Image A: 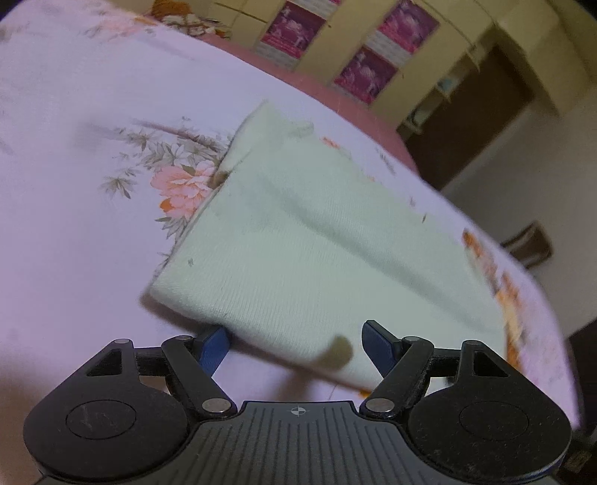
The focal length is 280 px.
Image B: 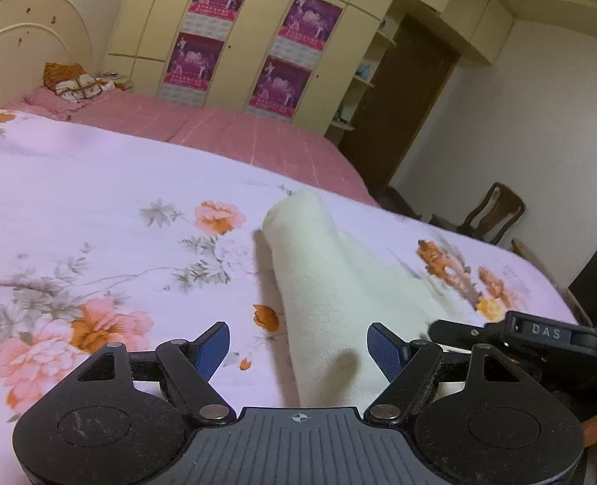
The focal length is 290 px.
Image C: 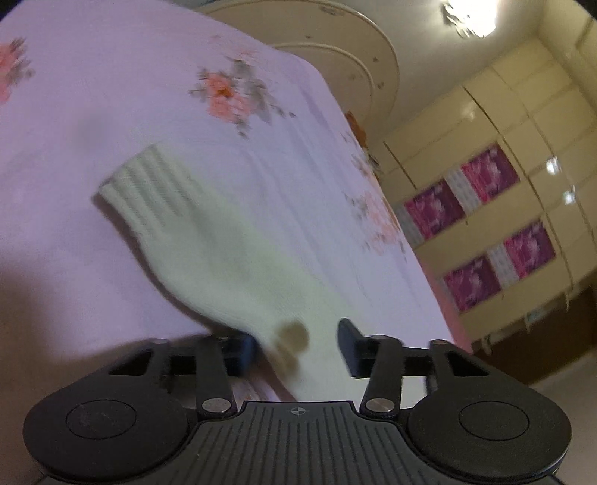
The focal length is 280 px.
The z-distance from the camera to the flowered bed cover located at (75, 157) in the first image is 0.16 metres.
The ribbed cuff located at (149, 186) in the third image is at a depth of 0.11 metres.
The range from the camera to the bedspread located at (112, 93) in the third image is 0.12 metres.
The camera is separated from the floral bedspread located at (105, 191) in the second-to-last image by 0.25 metres.
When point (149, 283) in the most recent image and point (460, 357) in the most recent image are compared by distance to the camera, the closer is point (460, 357) in the most recent image.
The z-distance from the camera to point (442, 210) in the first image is 0.52 metres.
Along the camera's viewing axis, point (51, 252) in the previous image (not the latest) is 0.17 metres out.
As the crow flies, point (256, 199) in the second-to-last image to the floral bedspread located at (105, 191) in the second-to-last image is 0.18 metres.
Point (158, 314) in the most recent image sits 0.11 metres from the camera.
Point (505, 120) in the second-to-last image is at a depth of 2.06 metres.
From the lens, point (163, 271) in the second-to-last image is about 0.21 metres away.
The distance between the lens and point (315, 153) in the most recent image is 0.30 metres.
